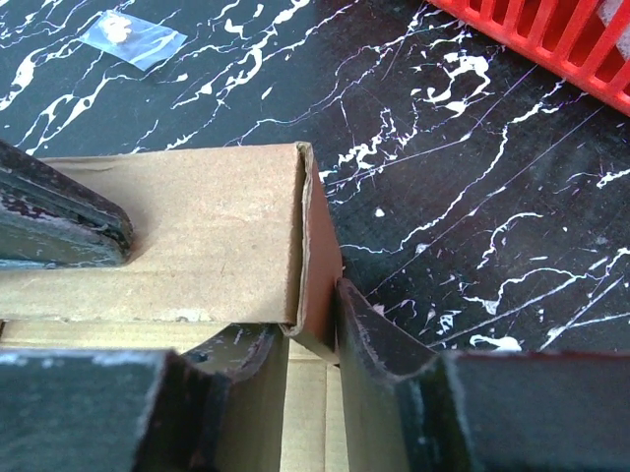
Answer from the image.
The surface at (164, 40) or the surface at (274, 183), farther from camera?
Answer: The surface at (164, 40)
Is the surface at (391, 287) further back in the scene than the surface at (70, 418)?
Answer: Yes
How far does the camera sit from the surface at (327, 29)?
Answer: 237 mm
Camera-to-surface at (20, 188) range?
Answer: 79 mm
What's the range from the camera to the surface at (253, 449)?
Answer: 70 mm
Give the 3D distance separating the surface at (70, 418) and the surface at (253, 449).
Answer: 46 mm
